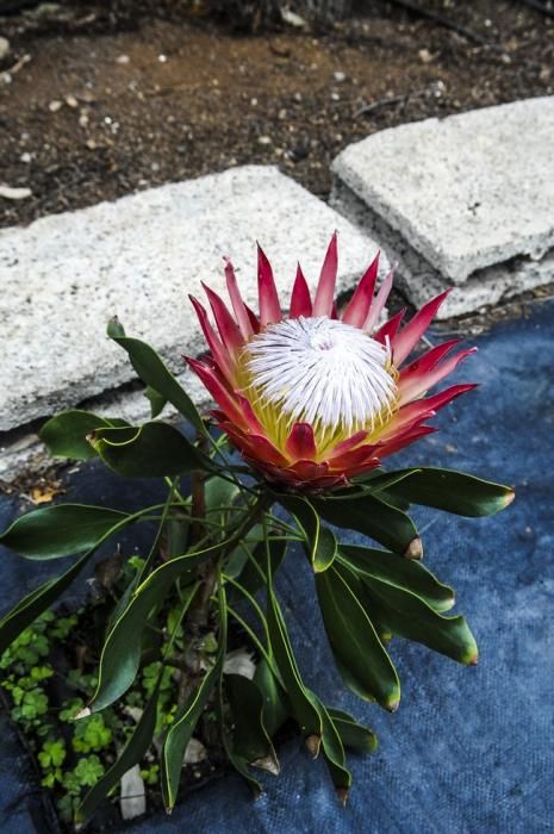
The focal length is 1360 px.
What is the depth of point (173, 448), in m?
0.815
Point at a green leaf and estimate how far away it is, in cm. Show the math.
Position in the image: (191, 715)
Opposite edges: (165, 803), (222, 582)
Apparent size = sqrt((222 - 165)^2 + (803 - 582)^2) = 228 px
Actual size: about 13.7 cm
Distance from the camera = focal length * actual size / apparent size = 1360 * 13.7 / 228 = 81.7 cm
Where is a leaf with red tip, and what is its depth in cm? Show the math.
Position in the image: (355, 640)
Opposite edges: (325, 571), (391, 710)
Apparent size = sqrt((391 - 325)^2 + (710 - 571)^2) = 154 px
Actual size: about 9.3 cm
Distance from the camera = focal length * actual size / apparent size = 1360 * 9.3 / 154 = 82.1 cm
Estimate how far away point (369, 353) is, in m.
0.803
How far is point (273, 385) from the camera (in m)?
0.788
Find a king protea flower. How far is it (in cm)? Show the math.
Position in the image: (321, 377)
Opposite edges: (187, 360), (473, 386)
Apparent size = sqrt((473 - 187)^2 + (386 - 360)^2) = 287 px
Actual size: about 16.8 cm
Distance from the camera = focal length * actual size / apparent size = 1360 * 16.8 / 287 = 79.6 cm
